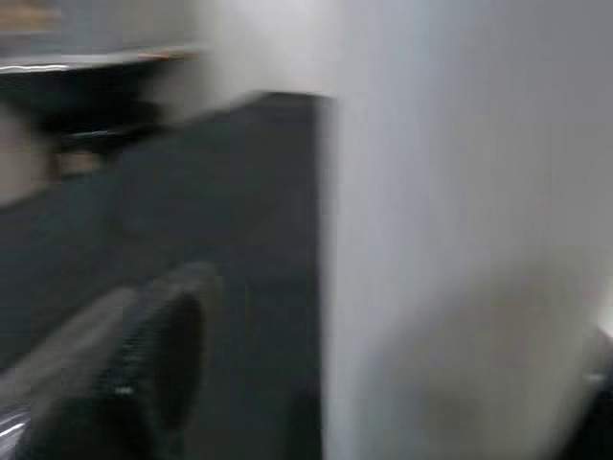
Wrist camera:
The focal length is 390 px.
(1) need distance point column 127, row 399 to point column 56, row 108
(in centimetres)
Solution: They're about 92.8 cm apart.
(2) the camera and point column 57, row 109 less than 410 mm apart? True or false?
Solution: false
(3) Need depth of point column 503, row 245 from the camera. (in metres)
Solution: It's about 0.046 m away.
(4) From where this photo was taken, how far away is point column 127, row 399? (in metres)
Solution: That's 0.060 m.
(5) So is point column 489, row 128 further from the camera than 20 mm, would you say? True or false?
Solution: true
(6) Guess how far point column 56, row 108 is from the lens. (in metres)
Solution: Somewhere near 0.799 m.
